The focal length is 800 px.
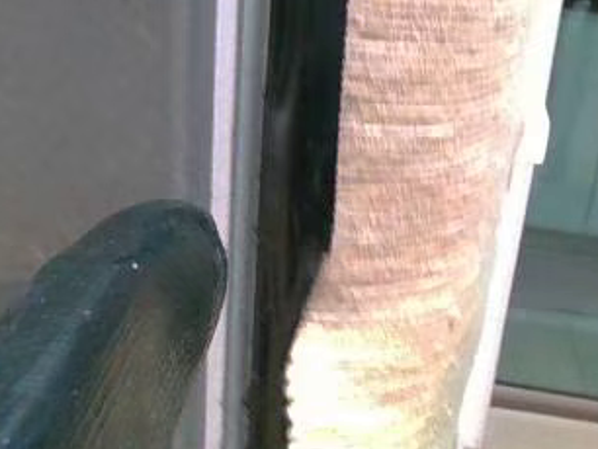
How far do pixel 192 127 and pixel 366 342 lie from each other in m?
0.04

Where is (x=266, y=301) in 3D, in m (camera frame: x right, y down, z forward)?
(-0.005, 0.012, 0.127)

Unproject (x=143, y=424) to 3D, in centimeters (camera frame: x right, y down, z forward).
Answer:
(-1.5, 1.9, 8.1)

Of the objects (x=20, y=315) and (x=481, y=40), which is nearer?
(x=20, y=315)

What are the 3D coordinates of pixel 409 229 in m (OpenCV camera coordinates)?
(0.017, 0.001, 0.122)

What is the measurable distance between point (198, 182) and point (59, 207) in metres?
0.02

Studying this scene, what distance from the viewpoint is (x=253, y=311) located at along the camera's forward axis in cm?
12.8

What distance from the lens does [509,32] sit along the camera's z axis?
117mm

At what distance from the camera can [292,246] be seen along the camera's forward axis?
122mm

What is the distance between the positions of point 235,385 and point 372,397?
22 mm

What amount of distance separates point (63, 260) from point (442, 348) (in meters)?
0.07

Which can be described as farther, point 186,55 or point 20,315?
point 186,55

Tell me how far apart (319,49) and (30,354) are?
58 mm

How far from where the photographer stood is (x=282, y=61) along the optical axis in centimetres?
11.0

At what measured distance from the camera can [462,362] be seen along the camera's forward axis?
147mm

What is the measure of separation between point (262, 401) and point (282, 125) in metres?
0.05

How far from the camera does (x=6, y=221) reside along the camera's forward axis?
0.435 feet

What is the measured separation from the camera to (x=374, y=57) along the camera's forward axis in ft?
0.36

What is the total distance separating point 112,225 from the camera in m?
0.10

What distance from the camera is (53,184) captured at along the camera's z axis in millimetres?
127

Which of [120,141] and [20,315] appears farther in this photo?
[120,141]
